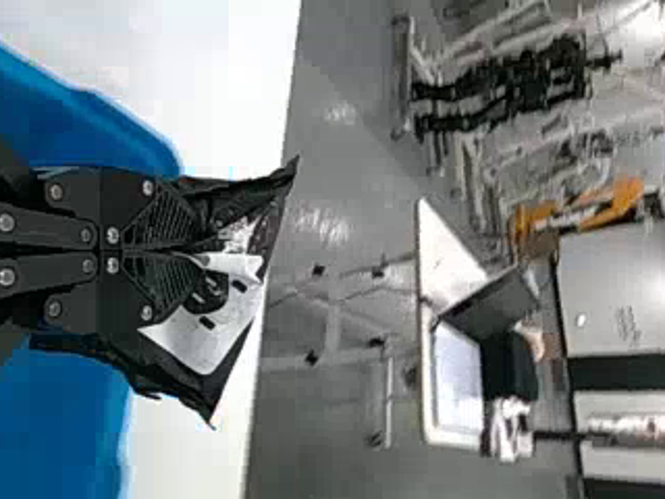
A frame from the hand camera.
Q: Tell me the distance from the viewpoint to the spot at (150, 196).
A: 16 cm.
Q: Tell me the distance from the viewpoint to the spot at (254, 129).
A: 52 cm.
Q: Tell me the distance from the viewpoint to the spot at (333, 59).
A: 245 cm.
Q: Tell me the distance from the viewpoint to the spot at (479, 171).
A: 455 cm.
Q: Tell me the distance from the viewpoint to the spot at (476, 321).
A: 118 cm.
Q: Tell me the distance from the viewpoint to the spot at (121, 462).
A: 25 cm.
